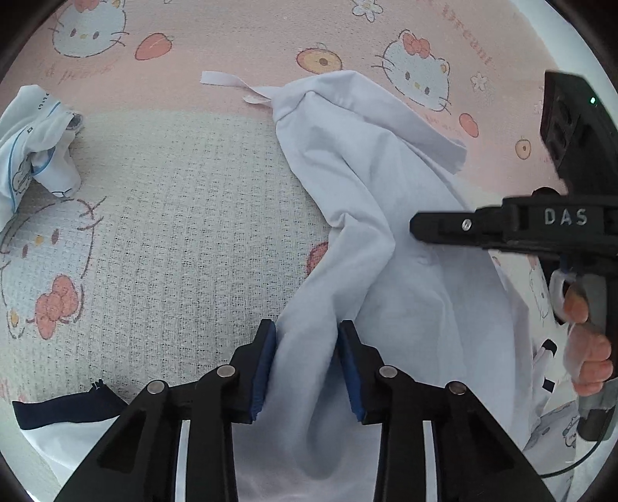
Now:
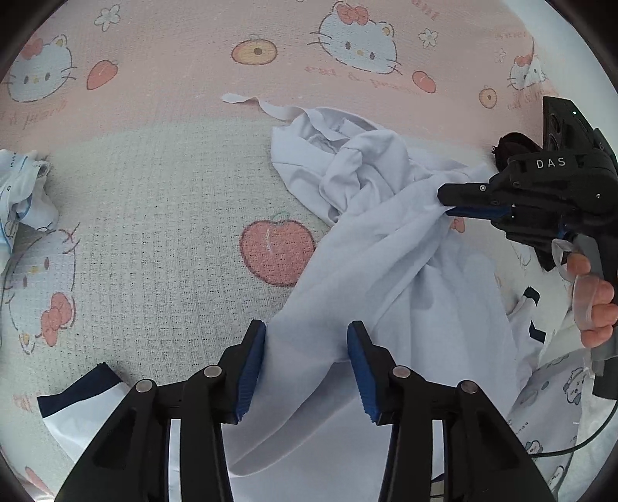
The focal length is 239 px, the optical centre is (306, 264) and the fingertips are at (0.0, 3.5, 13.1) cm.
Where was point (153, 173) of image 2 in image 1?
[206, 161]
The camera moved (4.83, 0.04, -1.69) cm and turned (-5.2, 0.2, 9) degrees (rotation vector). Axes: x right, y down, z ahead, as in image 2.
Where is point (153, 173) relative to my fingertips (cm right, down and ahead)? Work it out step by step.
Same point in image 1: (206, 161)
Lens distortion: too large to triangulate
Depth by eye: about 17.9 cm
Right of the camera: about -14.4 cm
Down from the camera: about -8.5 cm
Offset = (right, down, depth) - fingertips = (-14.4, -8.5, 17.9) - (0.0, 3.5, 13.1) = (-14.4, -12.0, 4.8) cm
Would the fingertips close on that exact spot? no
